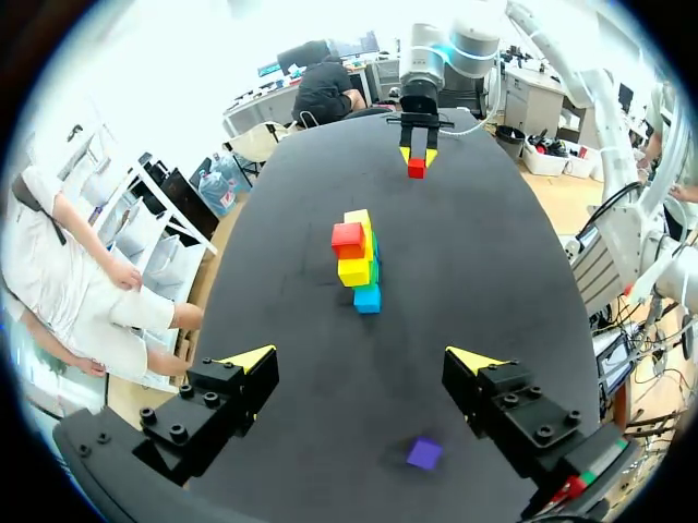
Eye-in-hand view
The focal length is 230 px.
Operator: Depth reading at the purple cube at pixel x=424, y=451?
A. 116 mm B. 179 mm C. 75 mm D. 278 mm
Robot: B.
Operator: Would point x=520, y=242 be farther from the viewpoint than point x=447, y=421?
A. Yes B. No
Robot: A.
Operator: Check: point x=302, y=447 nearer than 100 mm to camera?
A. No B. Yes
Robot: A.
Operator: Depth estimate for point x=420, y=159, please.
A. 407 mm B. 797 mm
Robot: A.
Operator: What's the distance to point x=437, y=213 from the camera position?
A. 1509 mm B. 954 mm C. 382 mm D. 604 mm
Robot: C.
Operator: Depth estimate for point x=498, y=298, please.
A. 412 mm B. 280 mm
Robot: B.
